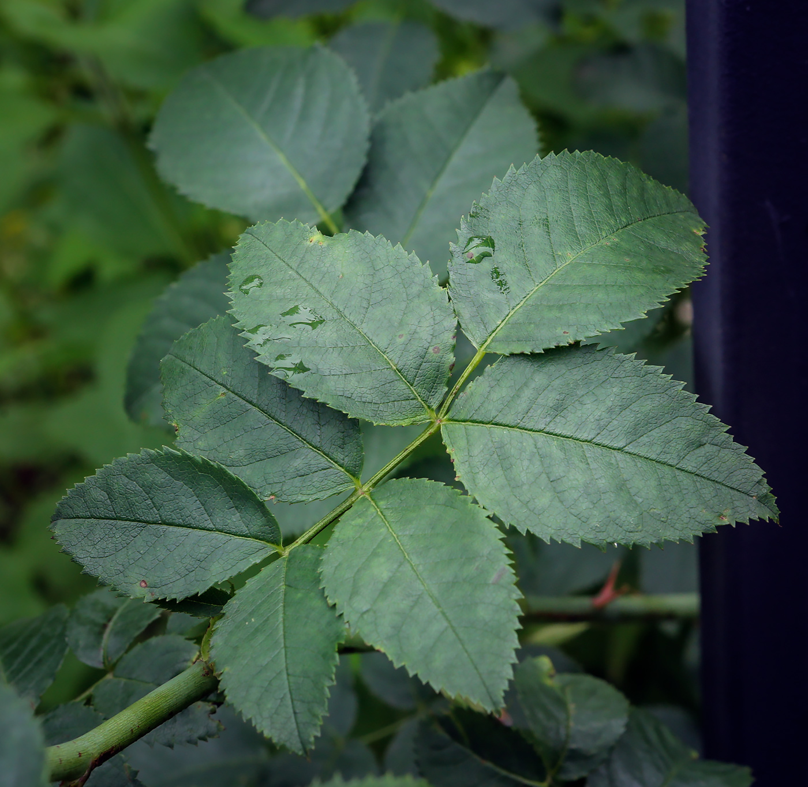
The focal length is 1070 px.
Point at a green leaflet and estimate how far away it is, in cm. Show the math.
Pixel: (599, 452)
Edges: (448, 416), (771, 494)
Size in the image = sqrt((771 - 448)**2 + (494 - 416)**2) = 332 px
Real size ~ 5.0 cm
Distance = focal length * real size / size in the image = 1070 * 5.0 / 332 = 16.1 cm
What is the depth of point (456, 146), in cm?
22.6
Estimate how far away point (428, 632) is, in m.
0.153
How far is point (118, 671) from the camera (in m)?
0.187
